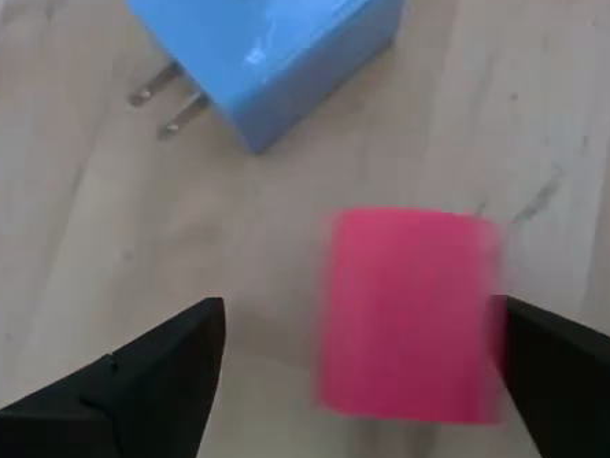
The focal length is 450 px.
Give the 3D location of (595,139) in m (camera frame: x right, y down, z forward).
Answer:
(0.077, -0.024, 0.115)

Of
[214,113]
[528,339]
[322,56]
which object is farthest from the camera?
[214,113]

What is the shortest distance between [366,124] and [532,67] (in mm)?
48

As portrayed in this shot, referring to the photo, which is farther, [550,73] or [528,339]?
[550,73]

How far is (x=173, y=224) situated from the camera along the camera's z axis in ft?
0.408

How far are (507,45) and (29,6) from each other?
0.148 metres

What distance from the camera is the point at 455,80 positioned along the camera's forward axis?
122mm

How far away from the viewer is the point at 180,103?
131 millimetres

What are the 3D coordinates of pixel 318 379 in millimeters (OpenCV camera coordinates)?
(3, 38, 112)

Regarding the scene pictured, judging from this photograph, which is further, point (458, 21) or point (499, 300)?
point (458, 21)

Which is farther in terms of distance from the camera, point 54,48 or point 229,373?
point 54,48

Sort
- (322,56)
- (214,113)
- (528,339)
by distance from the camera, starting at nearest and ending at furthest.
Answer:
(528,339) → (322,56) → (214,113)

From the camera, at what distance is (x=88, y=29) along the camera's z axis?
0.456ft

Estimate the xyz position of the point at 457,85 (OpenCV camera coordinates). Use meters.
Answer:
(0.042, -0.040, 0.122)

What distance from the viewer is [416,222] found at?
9.6 cm

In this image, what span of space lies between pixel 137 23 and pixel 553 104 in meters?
0.124

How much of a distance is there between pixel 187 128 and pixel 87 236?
42 mm

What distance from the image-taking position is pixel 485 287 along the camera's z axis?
0.095m

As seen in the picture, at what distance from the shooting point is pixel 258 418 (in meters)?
0.112

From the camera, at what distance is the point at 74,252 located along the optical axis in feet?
0.415

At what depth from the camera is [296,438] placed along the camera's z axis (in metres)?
0.111

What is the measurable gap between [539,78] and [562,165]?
2.5 centimetres

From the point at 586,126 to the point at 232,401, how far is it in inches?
4.62
